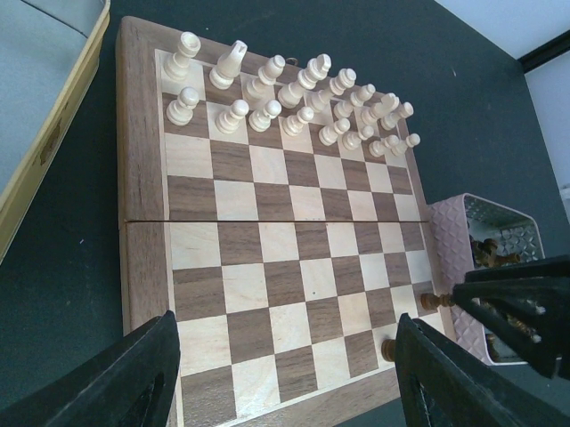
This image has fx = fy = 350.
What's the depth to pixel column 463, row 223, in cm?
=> 35.3 centimeters.
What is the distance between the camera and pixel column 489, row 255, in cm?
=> 42.3 centimeters.
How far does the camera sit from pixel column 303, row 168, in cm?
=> 28.1 centimeters.
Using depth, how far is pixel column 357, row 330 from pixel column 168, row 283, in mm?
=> 149 millimeters.
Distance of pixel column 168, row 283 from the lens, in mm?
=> 200 millimeters.
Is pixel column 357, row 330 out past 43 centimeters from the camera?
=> No.
